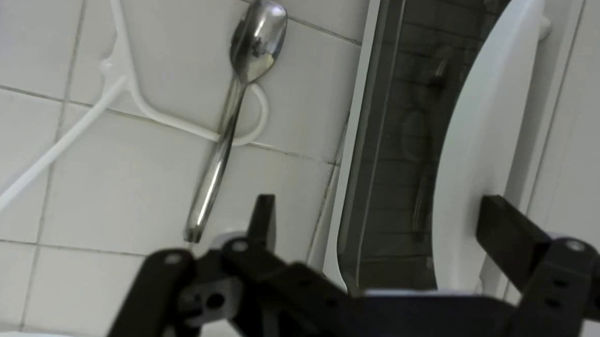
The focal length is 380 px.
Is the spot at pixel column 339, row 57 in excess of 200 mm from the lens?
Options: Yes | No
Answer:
Yes
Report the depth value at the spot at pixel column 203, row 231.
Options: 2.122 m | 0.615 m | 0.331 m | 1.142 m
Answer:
0.331 m
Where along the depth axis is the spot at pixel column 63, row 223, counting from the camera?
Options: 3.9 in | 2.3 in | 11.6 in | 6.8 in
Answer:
11.6 in
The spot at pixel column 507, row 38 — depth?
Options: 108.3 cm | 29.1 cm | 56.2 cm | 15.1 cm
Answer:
15.1 cm
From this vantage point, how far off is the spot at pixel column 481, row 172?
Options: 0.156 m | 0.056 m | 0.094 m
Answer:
0.156 m
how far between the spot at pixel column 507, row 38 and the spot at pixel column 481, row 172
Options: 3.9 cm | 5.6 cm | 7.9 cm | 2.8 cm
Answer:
5.6 cm
